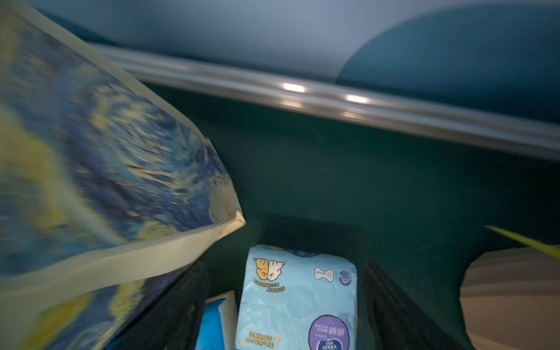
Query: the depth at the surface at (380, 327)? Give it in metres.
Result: roughly 0.086 m
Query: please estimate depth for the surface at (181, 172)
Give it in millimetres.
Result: roughly 183 mm
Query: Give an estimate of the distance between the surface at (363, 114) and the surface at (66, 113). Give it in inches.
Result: roughly 12.6 in
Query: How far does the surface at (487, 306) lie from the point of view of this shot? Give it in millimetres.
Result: roughly 222 mm
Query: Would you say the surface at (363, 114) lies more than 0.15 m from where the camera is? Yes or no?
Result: yes
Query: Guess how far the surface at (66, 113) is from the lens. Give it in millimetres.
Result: roughly 114 mm
